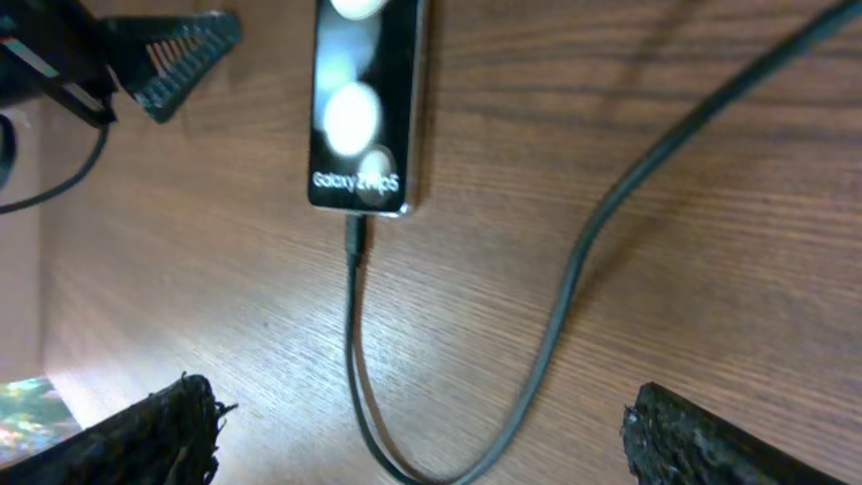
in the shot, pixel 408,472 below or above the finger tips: below
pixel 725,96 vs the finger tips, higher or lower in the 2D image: higher
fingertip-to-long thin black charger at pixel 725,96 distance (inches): 4.5
